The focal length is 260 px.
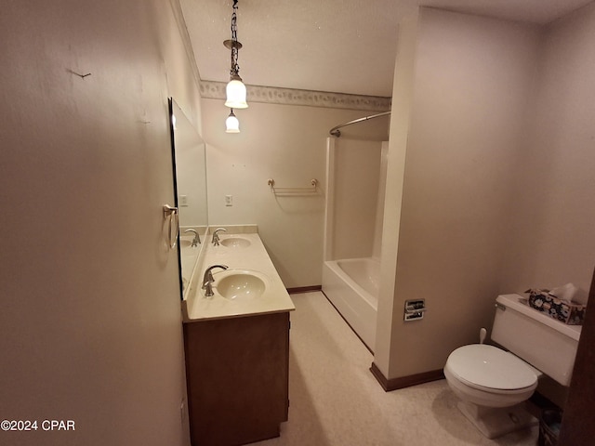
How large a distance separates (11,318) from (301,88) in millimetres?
2958

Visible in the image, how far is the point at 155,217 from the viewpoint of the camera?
882mm

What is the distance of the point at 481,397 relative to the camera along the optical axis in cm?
138

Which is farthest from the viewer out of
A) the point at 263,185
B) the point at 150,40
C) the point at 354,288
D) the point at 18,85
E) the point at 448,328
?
the point at 263,185

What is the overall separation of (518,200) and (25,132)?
90.7 inches

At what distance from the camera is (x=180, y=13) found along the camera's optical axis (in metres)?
1.42

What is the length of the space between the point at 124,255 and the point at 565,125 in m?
2.23

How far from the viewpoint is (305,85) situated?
106 inches

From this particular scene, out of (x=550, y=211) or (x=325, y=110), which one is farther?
(x=325, y=110)

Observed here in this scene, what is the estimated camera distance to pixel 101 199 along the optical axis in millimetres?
516

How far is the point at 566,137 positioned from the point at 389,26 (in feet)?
3.97

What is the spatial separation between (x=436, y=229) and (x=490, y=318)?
856 millimetres

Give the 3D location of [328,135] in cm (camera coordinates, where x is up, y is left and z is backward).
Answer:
(101, -36, -300)

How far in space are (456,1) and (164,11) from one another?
56.8 inches

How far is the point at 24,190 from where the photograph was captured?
314 millimetres

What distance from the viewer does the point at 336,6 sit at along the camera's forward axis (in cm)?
139

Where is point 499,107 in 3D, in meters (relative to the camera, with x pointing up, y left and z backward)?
(0.72, -1.26, -1.62)

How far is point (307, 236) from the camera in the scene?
3182mm

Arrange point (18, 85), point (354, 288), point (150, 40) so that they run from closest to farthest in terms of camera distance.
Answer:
1. point (18, 85)
2. point (150, 40)
3. point (354, 288)

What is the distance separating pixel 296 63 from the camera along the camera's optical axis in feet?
6.97

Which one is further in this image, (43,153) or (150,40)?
(150,40)

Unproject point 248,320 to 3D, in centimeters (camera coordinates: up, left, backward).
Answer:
(-49, 25, -132)
